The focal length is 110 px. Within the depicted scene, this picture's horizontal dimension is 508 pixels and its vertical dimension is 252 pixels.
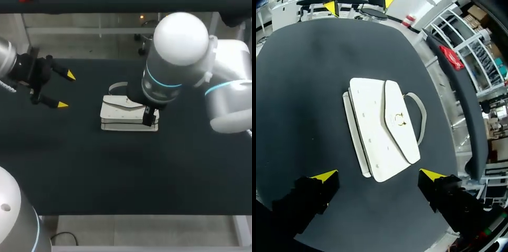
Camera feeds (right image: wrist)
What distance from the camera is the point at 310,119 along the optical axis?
197 millimetres

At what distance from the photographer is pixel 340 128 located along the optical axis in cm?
22.4

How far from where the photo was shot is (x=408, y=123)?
0.237 m

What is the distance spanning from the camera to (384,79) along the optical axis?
1.023ft

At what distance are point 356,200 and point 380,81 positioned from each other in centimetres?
27.0

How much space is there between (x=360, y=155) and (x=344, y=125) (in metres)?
0.073

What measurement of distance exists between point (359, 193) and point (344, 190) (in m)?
0.035

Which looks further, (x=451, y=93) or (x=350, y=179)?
(x=451, y=93)

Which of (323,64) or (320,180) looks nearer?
(320,180)

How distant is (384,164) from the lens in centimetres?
18.5

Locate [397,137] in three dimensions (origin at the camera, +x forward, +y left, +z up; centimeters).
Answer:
(20.7, -2.9, -2.2)

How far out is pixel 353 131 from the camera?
22.6 cm

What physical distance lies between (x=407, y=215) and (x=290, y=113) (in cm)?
40.9

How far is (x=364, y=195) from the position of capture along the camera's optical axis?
0.696 feet

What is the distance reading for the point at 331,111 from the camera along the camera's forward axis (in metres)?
0.222

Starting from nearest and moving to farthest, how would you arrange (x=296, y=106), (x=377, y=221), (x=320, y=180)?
(x=320, y=180) → (x=296, y=106) → (x=377, y=221)

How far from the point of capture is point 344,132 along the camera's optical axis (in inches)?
8.90

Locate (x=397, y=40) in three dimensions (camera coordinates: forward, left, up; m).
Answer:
(0.423, -0.083, 0.423)

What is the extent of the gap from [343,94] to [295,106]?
116 millimetres

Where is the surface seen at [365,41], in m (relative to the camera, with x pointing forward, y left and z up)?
(0.322, 0.058, 0.315)

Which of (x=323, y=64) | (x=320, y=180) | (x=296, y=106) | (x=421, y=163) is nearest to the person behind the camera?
(x=320, y=180)

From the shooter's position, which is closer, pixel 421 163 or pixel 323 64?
pixel 323 64

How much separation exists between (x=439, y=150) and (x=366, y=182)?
0.283 meters
